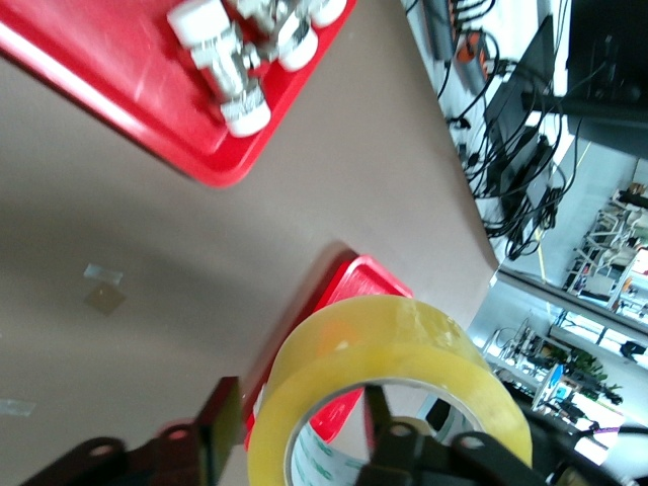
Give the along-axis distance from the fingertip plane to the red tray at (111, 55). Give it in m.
About 0.136 metres.
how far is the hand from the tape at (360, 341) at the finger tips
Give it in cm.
3.4 centimetres from the fingertips.
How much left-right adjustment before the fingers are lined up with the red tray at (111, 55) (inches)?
5.8 inches left, more or less.
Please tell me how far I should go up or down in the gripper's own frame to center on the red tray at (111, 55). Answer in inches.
The gripper should go 7.5 inches up.
